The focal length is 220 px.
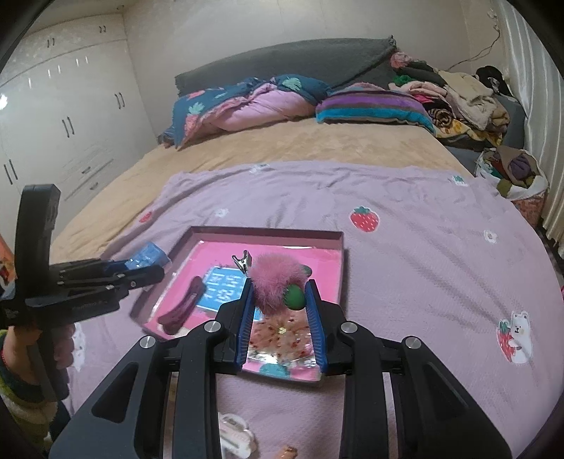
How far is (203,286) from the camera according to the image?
0.331 m

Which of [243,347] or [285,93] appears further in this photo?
[285,93]

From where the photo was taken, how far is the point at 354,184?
488 millimetres

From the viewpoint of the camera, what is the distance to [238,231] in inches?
15.53

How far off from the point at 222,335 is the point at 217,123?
1.310m

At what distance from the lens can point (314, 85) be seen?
1017 millimetres

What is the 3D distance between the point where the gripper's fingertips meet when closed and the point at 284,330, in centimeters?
13.2

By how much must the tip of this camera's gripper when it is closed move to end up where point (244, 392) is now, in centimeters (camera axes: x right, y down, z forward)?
(-4.3, 15.2, 7.2)

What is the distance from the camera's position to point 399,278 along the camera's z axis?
276 mm

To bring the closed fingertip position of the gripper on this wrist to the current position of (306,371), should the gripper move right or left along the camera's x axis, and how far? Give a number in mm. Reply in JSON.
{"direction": "right", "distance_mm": 28}

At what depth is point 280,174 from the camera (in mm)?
578

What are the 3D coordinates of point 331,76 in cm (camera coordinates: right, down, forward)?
(43.9, -131.4, 144.9)

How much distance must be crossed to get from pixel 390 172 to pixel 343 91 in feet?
2.463

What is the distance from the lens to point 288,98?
3.442 ft

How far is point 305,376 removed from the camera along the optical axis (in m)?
0.193

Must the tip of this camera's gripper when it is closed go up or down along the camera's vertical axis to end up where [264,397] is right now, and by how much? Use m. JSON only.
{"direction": "down", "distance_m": 0.151}

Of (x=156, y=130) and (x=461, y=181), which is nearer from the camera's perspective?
(x=461, y=181)

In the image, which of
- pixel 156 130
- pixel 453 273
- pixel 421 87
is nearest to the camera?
pixel 453 273

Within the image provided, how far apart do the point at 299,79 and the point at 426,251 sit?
1.150 metres

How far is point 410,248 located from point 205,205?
46.7cm

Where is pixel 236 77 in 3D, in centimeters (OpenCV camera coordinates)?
(-40.4, -144.7, 161.9)

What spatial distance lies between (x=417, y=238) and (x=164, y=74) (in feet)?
9.385

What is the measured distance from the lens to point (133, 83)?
5.849 ft

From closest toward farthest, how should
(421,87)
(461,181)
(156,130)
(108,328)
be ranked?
1. (108,328)
2. (461,181)
3. (421,87)
4. (156,130)

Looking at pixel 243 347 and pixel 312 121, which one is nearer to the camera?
pixel 243 347

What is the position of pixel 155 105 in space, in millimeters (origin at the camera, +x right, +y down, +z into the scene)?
(-1586, -1609, 2069)

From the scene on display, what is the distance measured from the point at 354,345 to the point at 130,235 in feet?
1.932
